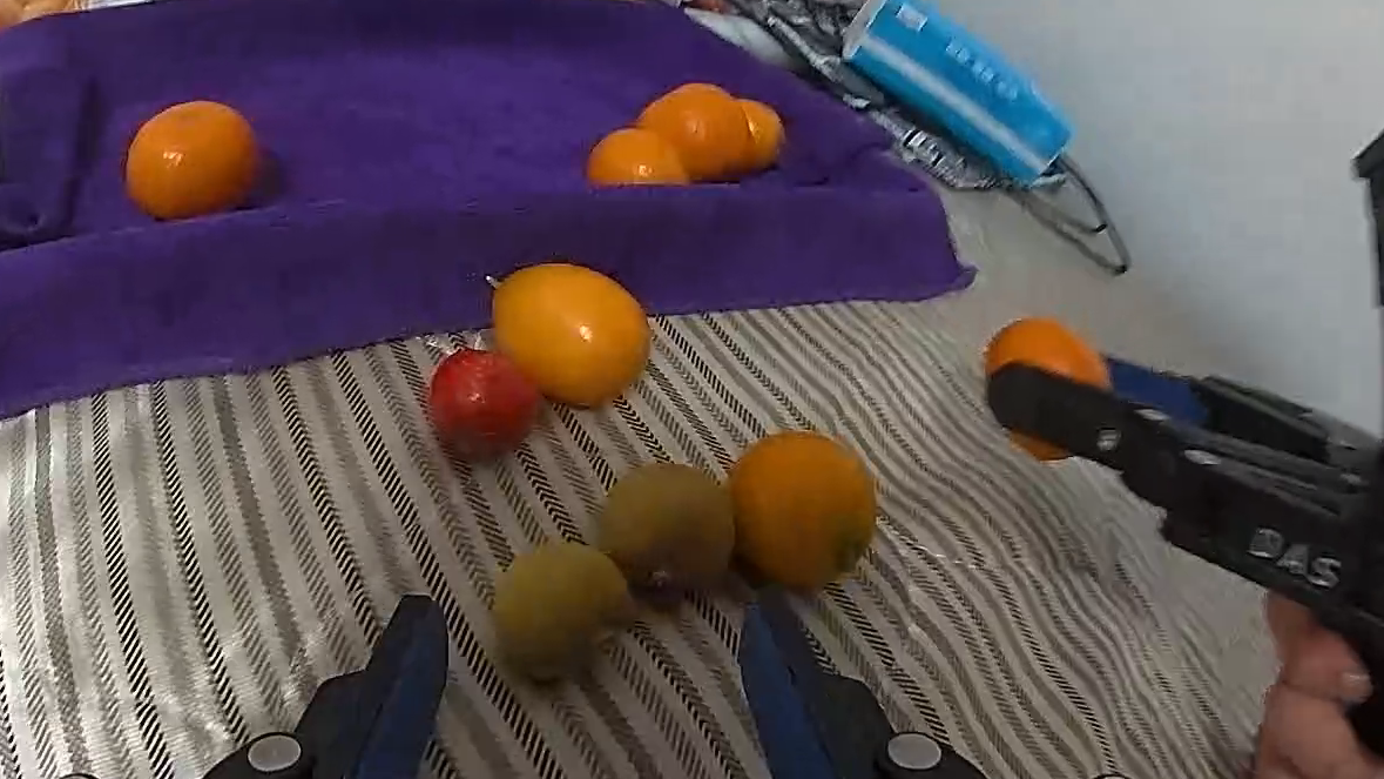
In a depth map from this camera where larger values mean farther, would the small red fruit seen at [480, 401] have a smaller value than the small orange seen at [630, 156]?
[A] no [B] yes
B

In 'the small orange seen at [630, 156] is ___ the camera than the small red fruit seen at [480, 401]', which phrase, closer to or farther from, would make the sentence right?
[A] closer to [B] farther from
B

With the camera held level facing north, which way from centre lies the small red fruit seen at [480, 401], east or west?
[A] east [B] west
B

